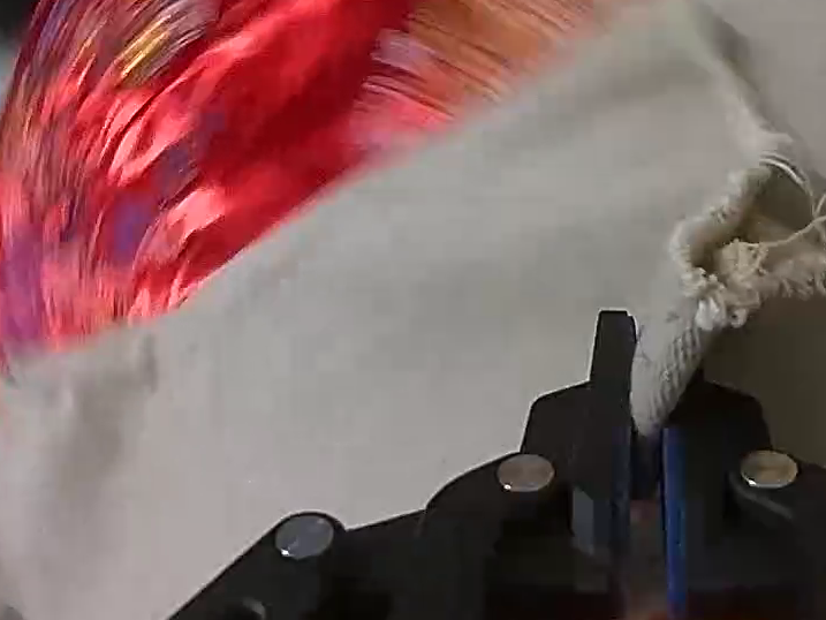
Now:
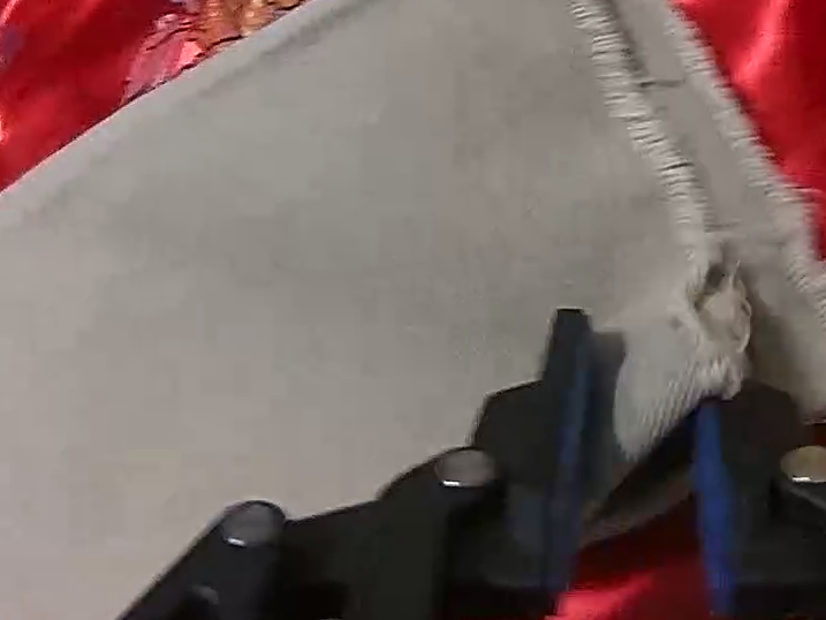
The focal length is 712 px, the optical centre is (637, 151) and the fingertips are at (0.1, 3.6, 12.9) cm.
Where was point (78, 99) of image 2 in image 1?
[298, 169]
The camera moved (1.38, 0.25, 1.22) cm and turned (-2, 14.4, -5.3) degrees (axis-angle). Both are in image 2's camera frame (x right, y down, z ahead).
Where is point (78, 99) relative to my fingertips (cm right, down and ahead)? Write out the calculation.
Match in image 1: (298, 169)
Lens distortion: too large to triangulate
Estimated depth ≈ 22.6 cm
Right of the camera ≈ -23.1 cm
Down from the camera ≈ -2.2 cm
From the fingertips = (right, down, depth) − fingertips = (-23.1, -2.2, 22.6) − (0.1, 3.6, 12.9) = (-23.2, -5.8, 9.7) cm
Would the fingertips close on that exact spot? no
